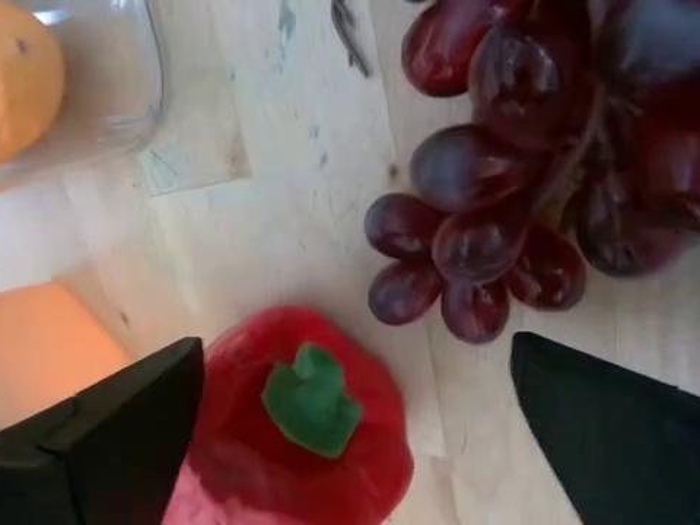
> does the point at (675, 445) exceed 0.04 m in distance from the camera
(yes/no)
yes
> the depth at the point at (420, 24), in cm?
Estimated at 8.4 cm.
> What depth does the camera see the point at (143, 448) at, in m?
Its depth is about 0.075 m.
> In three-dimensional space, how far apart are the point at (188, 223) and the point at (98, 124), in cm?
Roughly 4.8 cm.
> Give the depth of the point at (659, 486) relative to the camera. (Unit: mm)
Looks like 70 mm.
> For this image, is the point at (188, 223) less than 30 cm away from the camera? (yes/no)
yes
